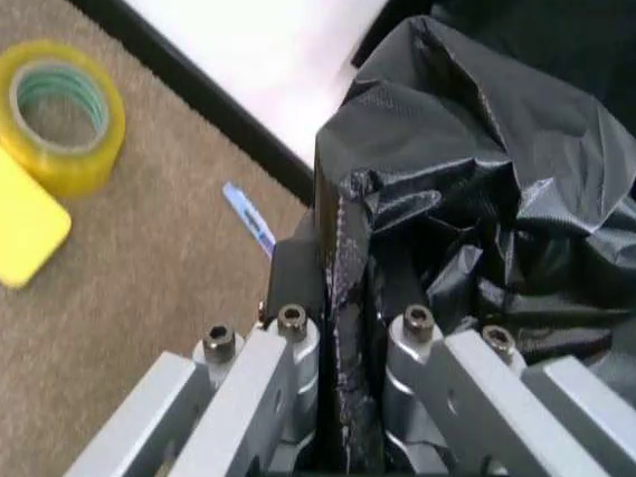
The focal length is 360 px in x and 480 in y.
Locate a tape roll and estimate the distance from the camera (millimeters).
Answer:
(55,114), 387 millimeters

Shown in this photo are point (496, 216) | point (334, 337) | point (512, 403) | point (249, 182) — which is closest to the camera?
point (512, 403)

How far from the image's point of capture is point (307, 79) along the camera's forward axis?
45.6 centimetres

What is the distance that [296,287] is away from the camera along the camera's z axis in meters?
0.100

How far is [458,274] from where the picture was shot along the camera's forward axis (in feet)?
0.422

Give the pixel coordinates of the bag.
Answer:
[351, 333]

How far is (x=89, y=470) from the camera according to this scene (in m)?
0.057

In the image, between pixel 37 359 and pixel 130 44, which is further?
pixel 130 44

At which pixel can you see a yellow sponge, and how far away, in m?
(2, 215), 0.314 m

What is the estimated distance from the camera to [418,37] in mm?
139

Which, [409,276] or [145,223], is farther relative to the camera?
[145,223]

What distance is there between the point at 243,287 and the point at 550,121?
1.317 ft

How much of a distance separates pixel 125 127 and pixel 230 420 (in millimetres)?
453

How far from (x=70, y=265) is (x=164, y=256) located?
0.317 feet

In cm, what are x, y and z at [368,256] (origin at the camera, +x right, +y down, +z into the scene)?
(1.4, 0.4, 10.4)

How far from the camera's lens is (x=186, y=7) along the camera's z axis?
1.388 ft

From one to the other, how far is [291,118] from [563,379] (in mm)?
455

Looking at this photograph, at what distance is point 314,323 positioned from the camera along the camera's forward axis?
94mm

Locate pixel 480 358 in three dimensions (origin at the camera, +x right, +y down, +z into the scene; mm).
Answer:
(31, 17, 71)

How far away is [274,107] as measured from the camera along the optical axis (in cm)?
49.1
